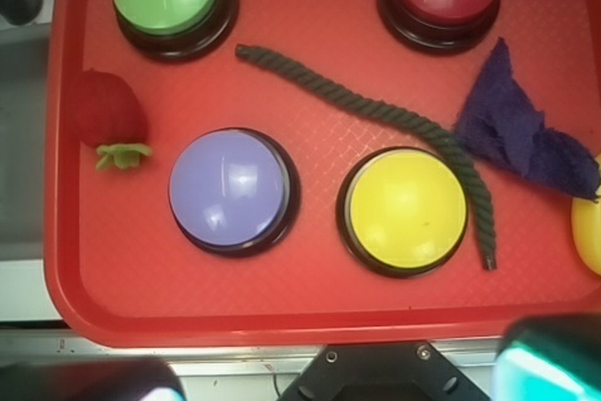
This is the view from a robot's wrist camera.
> Before I do anything, I need to know how wide the plush strawberry is. In m, please. Leave out the unit.
0.043
> Edge to edge, how wide is the purple button at (231, 188) in m? Leave out the unit.
0.080
> Before the grasp: does the yellow button at (406, 211) fit within a 0.052 meters grip aperture?
No
> How much distance lies between the red tray at (342, 304) and the purple cloth at (519, 135), point to point in m? Leave out the unit.
0.163
> I'd like the real length of the plush strawberry, please. In m, please. Leave out the unit.
0.068
